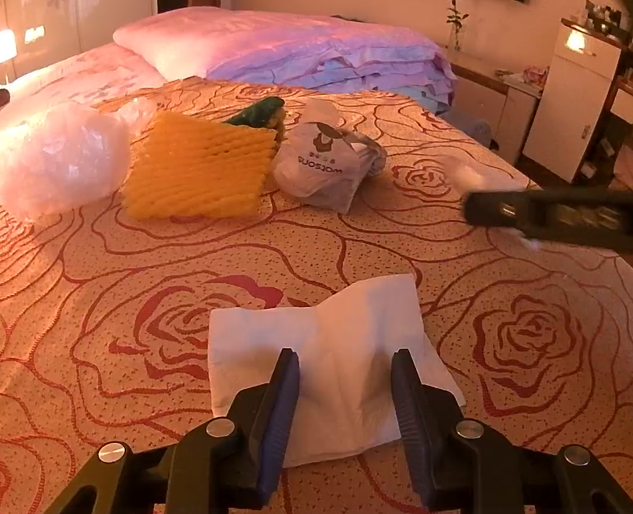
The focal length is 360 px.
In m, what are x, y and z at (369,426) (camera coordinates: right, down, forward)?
(0.017, 0.057, 0.113)

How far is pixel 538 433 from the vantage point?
4.26 inches

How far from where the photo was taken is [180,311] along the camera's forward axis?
0.474 ft

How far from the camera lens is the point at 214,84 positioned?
1.385ft

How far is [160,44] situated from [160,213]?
3.214 ft

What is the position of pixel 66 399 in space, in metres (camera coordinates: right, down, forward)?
(-0.098, 0.053, 0.109)

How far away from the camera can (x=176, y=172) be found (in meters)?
0.184

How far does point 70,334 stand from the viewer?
0.427 ft

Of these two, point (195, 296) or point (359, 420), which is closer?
point (359, 420)

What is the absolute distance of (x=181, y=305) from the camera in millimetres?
147

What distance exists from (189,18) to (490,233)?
5.165 feet

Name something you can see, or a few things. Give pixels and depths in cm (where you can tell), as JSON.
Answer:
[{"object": "yellow foam net", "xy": [199, 171]}, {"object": "flat napkin", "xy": [326, 353], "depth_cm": 13.1}]

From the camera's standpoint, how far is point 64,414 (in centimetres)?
10.4

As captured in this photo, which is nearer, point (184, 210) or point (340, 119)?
point (184, 210)

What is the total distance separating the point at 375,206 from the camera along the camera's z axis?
0.208 metres

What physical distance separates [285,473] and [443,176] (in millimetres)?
215

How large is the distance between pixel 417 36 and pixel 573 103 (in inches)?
30.67

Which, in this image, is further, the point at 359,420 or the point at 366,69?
the point at 366,69
